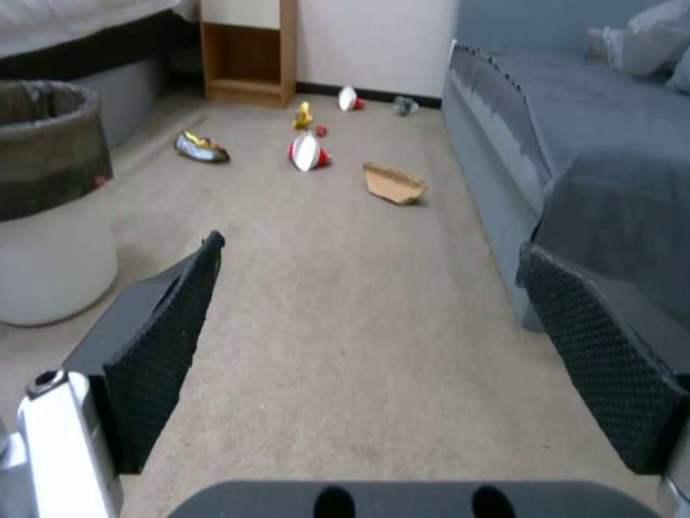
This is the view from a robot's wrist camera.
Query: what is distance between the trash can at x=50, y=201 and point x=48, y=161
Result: 4.6 cm
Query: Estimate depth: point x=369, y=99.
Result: 191.5 cm
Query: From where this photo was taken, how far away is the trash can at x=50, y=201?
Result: 52.3 cm
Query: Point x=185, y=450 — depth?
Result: 44.5 cm
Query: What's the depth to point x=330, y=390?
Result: 52.9 cm
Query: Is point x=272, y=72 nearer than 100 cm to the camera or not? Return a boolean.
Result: false
